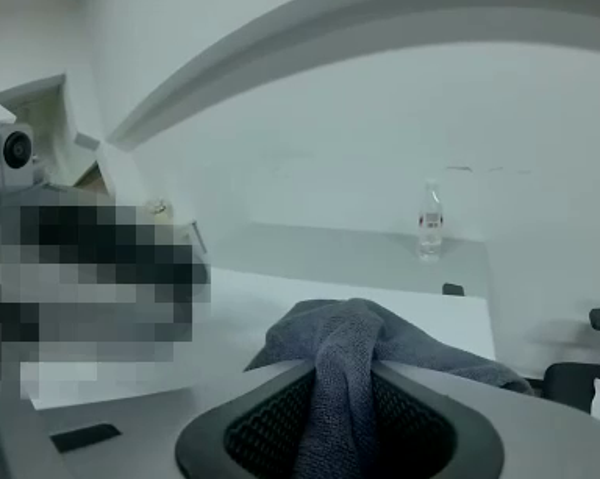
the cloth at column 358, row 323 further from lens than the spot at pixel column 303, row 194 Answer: No.
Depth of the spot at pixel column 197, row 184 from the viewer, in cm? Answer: In camera coordinates, the spot at pixel column 197, row 184 has a depth of 133 cm.
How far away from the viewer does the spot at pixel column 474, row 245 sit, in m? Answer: The spot at pixel column 474, row 245 appears at a camera distance of 0.59 m.
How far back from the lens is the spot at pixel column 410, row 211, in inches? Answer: Seen from the camera, the spot at pixel column 410, row 211 lies at a depth of 27 in.
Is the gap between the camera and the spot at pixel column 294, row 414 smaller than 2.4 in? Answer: No.
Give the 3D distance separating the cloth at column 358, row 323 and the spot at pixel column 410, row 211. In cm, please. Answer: The cloth at column 358, row 323 and the spot at pixel column 410, row 211 are 68 cm apart.
